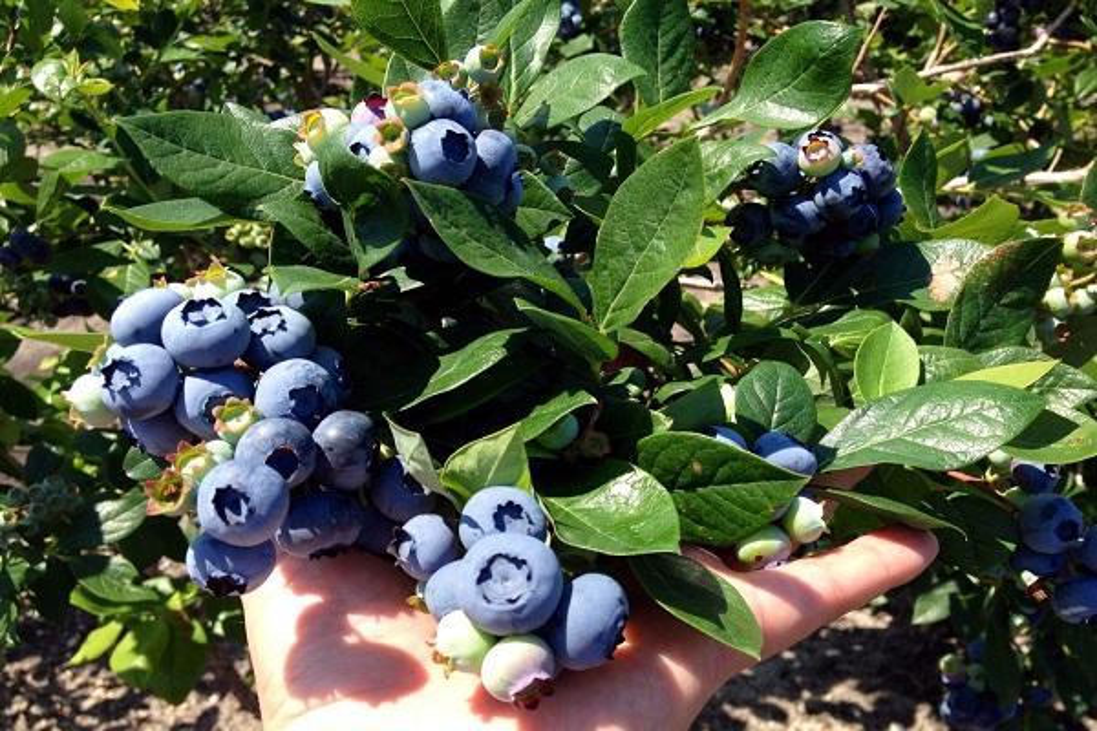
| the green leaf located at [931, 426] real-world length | 43 millimeters |
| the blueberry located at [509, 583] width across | 18 millimeters |
